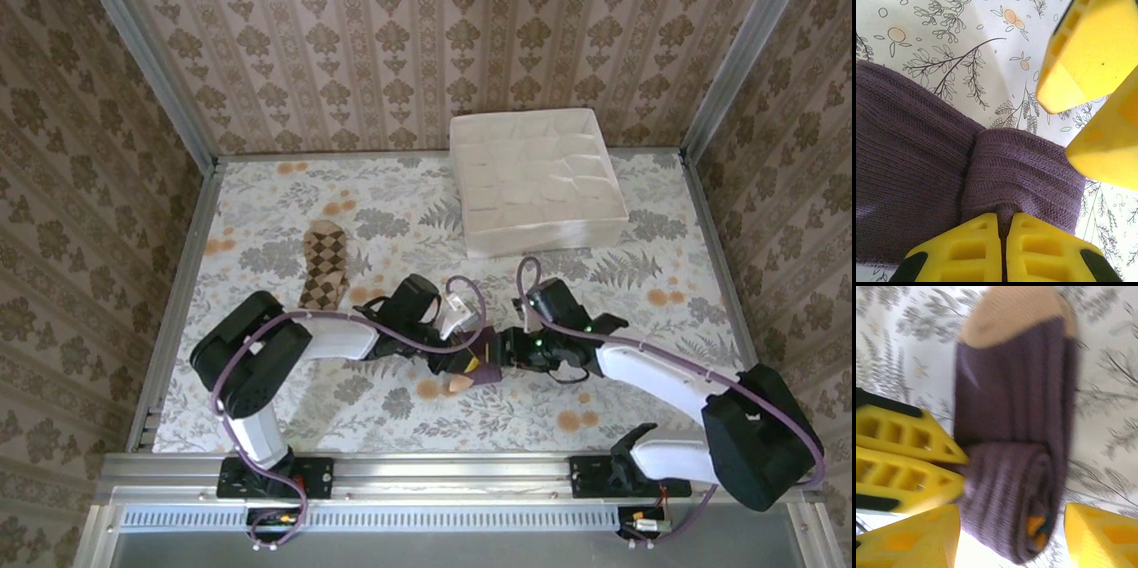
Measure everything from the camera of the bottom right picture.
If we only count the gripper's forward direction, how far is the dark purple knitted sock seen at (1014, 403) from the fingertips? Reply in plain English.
That'd be 53 millimetres.

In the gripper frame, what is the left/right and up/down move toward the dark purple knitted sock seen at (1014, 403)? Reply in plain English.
You'd go 2 millimetres to the right and 29 millimetres up.

